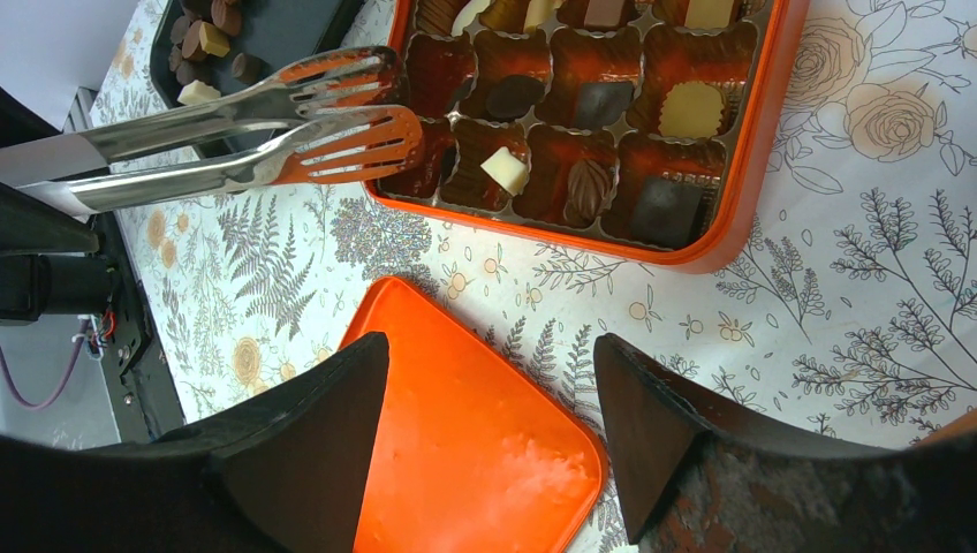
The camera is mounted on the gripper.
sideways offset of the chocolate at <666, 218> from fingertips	Right by 0.076m.
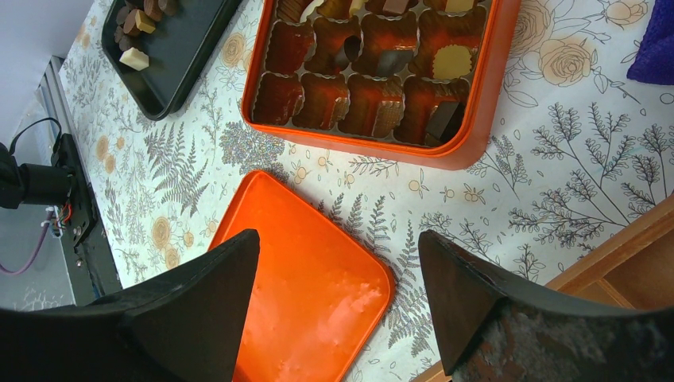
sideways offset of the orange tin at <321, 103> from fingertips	Left by 0.015m.
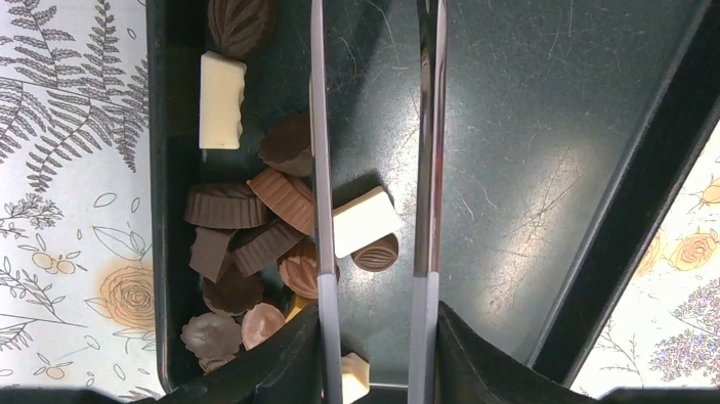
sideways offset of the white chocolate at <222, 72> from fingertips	Left by 0.061m.
